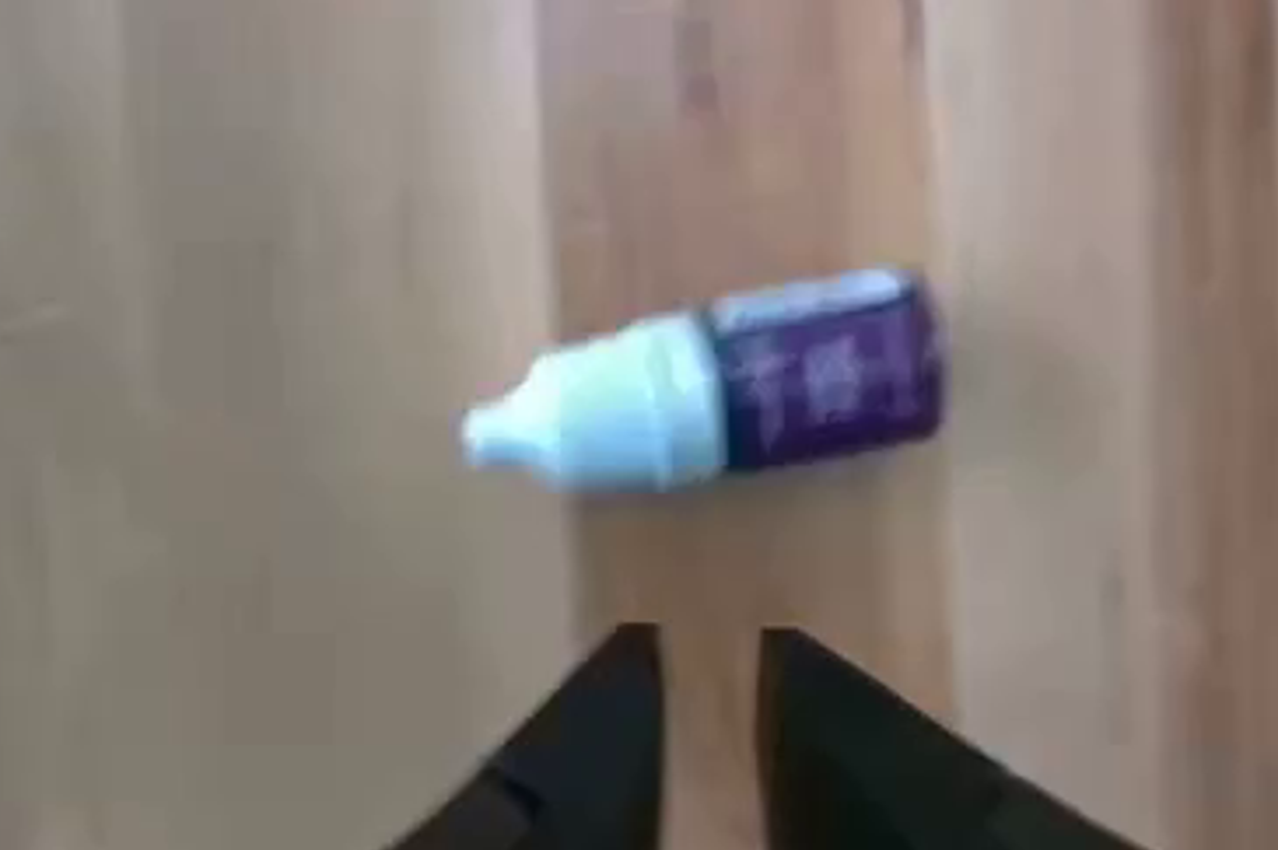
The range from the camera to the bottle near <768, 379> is 12.3 centimetres.
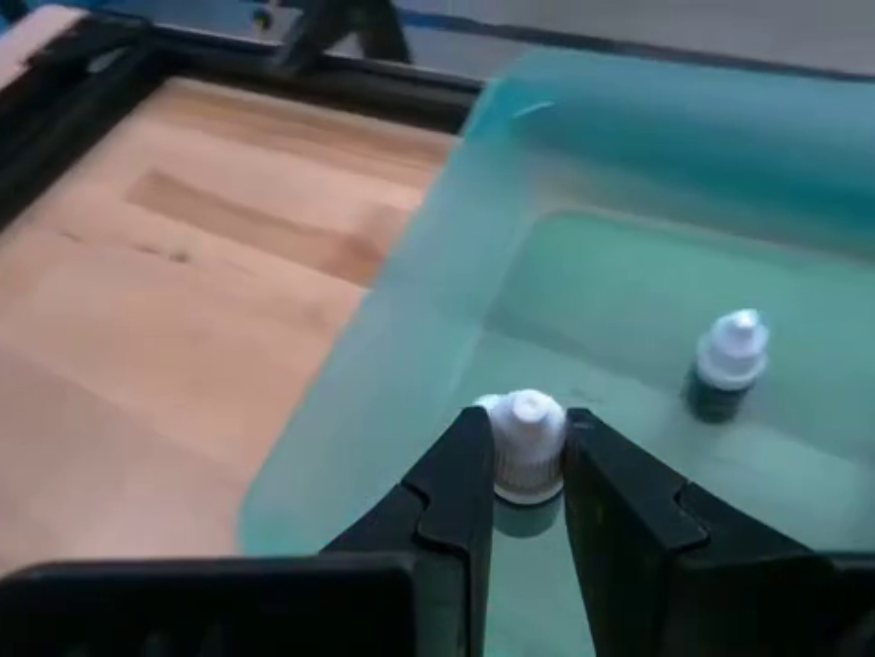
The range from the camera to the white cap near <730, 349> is 16.2 centimetres.
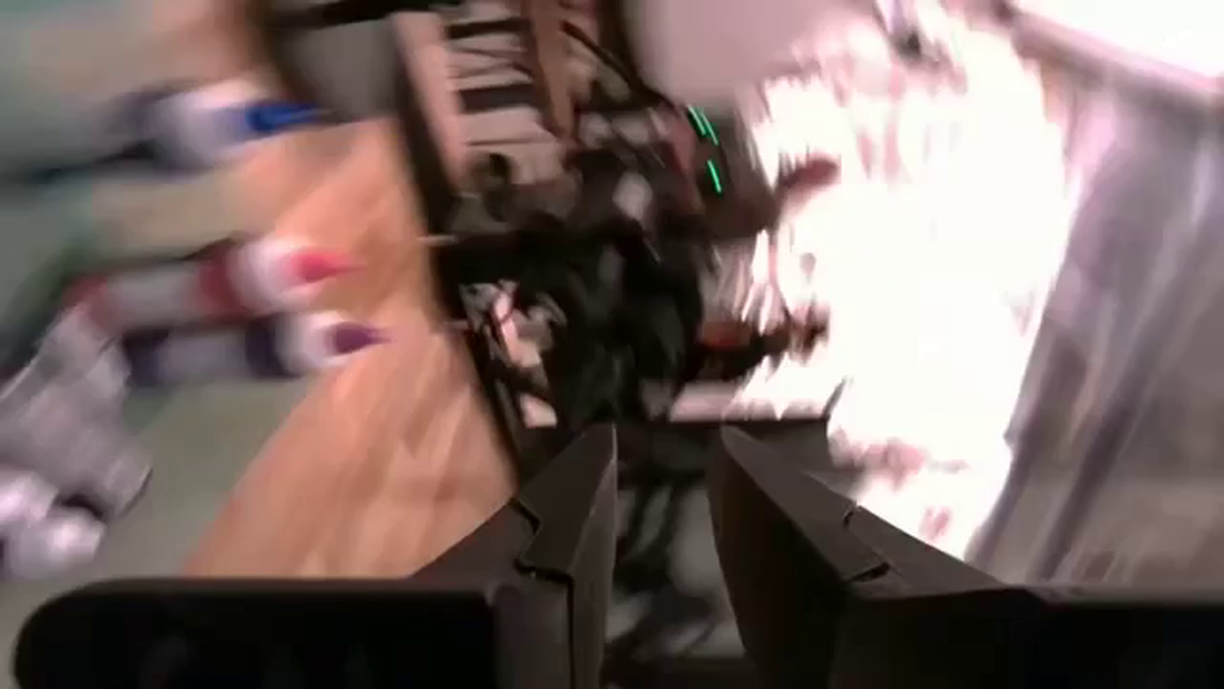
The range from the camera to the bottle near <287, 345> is 27.0 centimetres.
